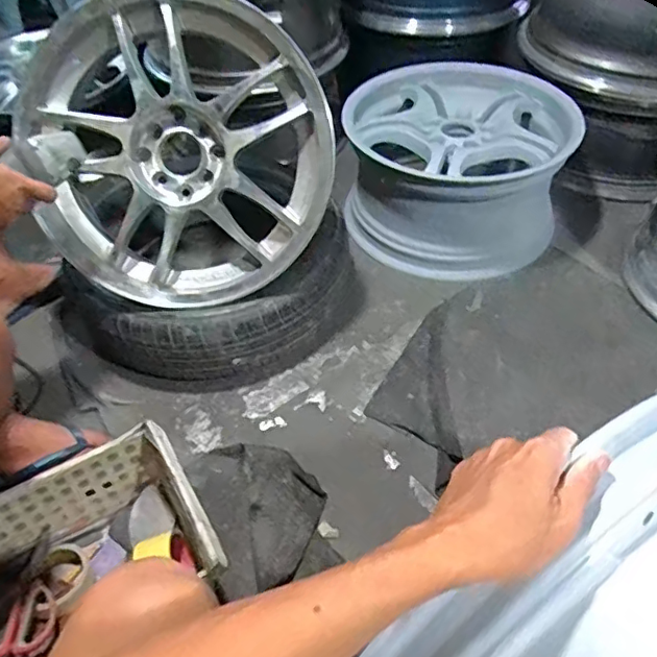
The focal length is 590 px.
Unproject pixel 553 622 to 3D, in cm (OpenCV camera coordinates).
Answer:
(14.5, 18.9, 38.1)

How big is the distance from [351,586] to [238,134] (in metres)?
0.730

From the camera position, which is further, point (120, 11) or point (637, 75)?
point (637, 75)

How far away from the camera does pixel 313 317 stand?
3.387ft

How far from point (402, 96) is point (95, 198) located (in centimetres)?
68.1

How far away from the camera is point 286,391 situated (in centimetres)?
100.7

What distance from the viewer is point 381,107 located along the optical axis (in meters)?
1.261

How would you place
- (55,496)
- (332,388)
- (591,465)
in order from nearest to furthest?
(591,465), (55,496), (332,388)

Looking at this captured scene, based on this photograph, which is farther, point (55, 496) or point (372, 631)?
point (55, 496)

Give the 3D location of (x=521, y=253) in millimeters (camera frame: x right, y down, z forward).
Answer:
(386, -149, 1178)

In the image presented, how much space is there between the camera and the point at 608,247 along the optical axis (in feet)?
3.944

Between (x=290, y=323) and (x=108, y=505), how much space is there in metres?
0.392

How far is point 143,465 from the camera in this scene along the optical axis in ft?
2.783

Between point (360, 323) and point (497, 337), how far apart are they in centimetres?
24.6

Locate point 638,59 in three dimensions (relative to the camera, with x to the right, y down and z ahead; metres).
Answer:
(0.633, -0.548, 1.206)

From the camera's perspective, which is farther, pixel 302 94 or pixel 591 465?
pixel 302 94

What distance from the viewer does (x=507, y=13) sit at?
4.659 feet

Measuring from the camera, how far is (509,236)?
115.0 centimetres

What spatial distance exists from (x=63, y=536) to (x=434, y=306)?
721mm

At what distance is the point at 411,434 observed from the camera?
94.3cm

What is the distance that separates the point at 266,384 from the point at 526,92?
0.798 meters

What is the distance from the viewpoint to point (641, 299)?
43.60 inches

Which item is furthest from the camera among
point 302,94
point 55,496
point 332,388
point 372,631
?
point 332,388
